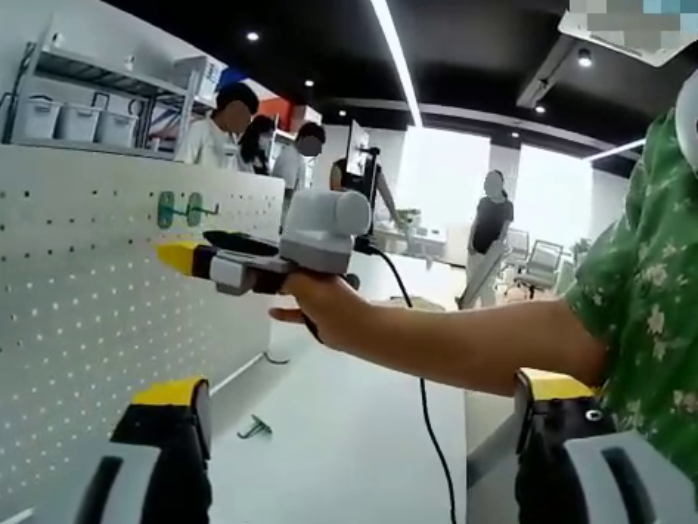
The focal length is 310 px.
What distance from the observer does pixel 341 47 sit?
3.288 m

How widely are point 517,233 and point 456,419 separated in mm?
4716

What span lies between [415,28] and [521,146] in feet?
11.094

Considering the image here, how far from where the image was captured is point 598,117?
3274 mm

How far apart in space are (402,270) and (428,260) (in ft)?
1.556

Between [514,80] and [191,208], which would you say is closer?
[191,208]

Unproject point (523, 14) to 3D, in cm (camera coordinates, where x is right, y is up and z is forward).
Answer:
(156.6, 217.8, 179.0)

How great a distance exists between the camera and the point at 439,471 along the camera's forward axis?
368 mm

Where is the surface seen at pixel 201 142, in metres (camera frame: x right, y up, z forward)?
(-0.845, 0.659, 1.535)

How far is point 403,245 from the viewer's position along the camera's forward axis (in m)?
3.357

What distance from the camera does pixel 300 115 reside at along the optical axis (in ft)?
15.820

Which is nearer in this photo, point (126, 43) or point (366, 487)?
point (366, 487)

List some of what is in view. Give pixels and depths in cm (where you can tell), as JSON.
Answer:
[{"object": "cable", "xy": [444, 465]}, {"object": "pegboard", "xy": [9, 316]}, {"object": "white table", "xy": [331, 464], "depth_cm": 37.3}]

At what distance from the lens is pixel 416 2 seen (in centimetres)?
208.7

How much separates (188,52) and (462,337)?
374.9cm

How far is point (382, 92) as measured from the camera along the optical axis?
15.539 feet

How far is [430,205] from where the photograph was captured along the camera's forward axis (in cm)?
527.2
